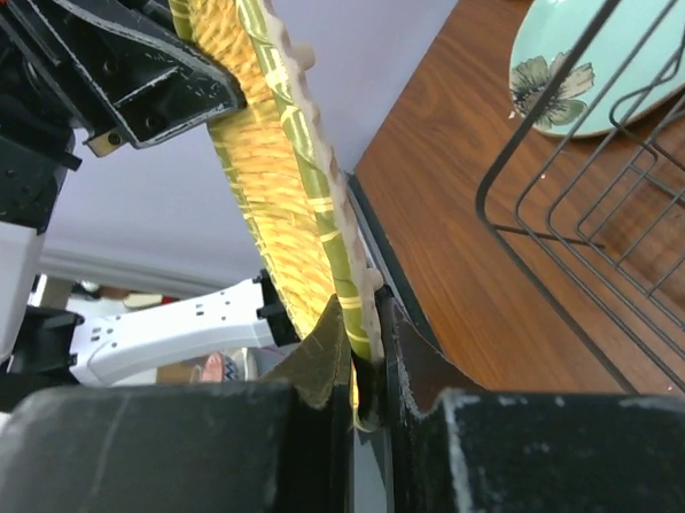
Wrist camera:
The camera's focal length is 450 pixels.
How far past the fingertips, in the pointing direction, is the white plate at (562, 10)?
36 cm
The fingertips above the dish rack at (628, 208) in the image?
no
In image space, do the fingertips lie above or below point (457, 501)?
above
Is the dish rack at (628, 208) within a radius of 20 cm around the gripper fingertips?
no
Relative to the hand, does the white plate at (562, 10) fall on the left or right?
right
